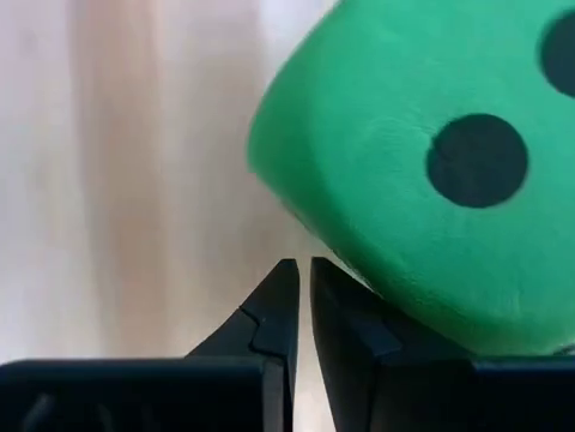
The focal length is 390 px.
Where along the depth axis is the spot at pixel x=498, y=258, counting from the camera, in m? 0.078
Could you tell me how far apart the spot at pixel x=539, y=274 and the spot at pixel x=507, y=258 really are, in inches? 0.3
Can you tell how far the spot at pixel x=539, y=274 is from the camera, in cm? 7.8
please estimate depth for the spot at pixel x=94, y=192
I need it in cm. 14.8
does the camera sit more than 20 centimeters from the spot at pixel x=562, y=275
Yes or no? No
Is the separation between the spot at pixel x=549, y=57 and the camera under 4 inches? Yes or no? Yes
